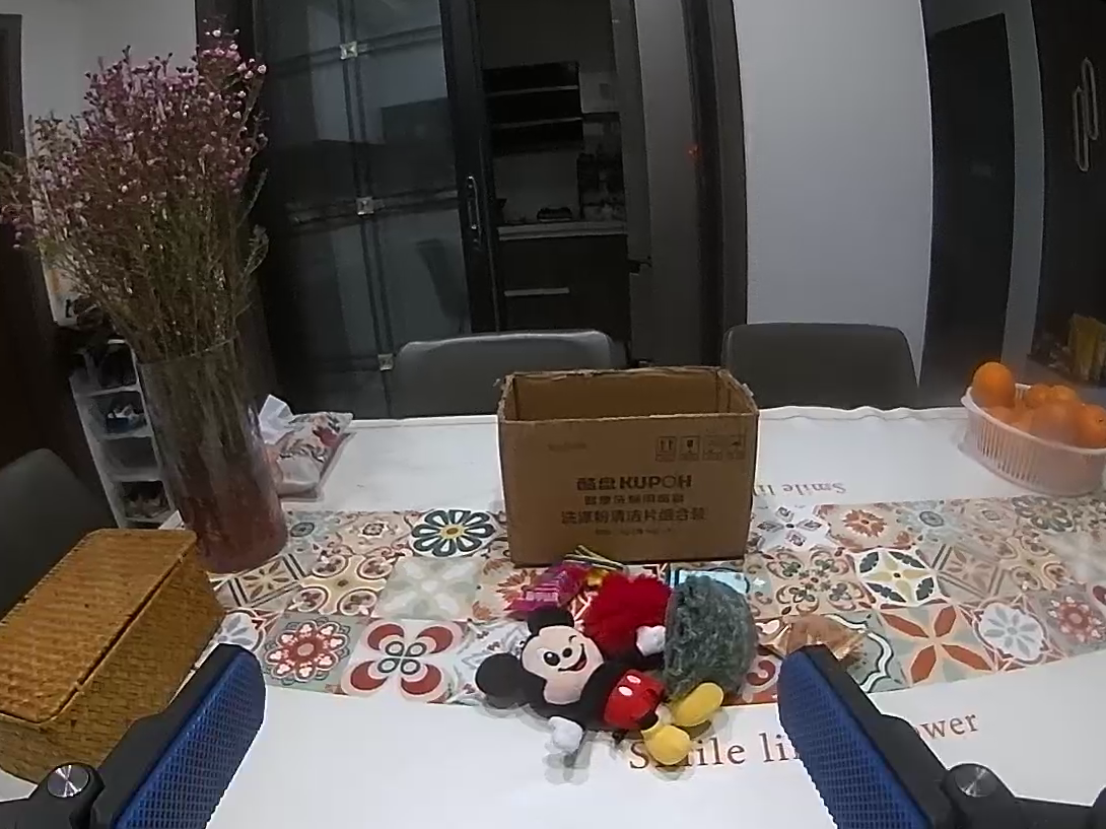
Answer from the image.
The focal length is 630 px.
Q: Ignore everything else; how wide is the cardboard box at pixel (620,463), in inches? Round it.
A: 9
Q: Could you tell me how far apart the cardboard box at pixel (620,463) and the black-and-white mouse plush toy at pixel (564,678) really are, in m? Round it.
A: 0.21
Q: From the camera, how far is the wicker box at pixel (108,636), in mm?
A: 390
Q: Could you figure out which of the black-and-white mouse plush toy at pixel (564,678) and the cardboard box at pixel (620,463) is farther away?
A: cardboard box
